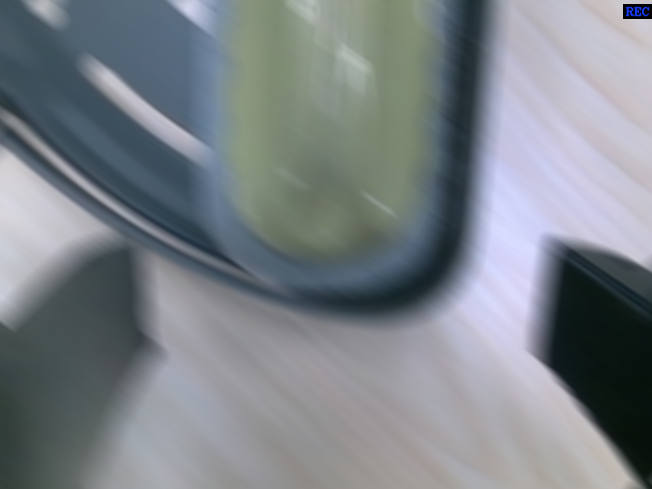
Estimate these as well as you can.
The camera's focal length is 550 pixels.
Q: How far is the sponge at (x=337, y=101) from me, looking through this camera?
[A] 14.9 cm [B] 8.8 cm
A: [A] 14.9 cm
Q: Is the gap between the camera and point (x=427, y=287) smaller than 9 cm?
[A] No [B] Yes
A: [A] No
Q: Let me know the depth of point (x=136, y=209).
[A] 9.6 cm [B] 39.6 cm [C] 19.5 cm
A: [C] 19.5 cm
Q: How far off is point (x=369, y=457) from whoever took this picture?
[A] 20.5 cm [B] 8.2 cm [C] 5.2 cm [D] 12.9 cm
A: [A] 20.5 cm
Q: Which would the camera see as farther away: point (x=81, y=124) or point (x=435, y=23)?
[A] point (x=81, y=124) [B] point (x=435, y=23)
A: [A] point (x=81, y=124)
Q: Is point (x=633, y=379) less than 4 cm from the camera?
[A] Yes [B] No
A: [B] No
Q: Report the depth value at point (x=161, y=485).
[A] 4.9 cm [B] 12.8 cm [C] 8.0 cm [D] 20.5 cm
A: [D] 20.5 cm
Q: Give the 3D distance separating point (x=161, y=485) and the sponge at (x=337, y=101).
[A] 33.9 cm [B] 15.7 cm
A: [B] 15.7 cm
